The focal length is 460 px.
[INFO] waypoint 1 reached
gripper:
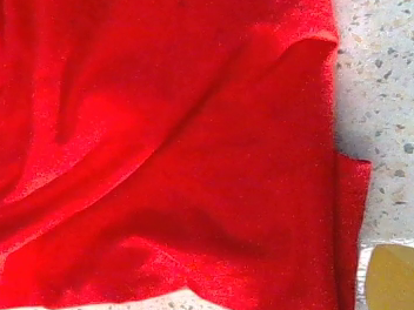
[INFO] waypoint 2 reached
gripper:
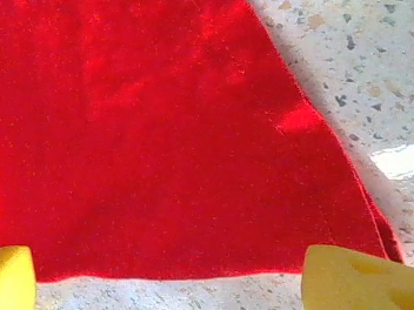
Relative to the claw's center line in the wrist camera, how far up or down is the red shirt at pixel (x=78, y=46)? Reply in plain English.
You need 1.1 cm up.
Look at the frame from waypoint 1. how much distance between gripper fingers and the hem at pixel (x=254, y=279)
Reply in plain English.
It measures 12.1 cm.
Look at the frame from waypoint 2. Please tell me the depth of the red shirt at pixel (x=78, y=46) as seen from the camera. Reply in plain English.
The camera is 17.7 cm from the red shirt at pixel (x=78, y=46).
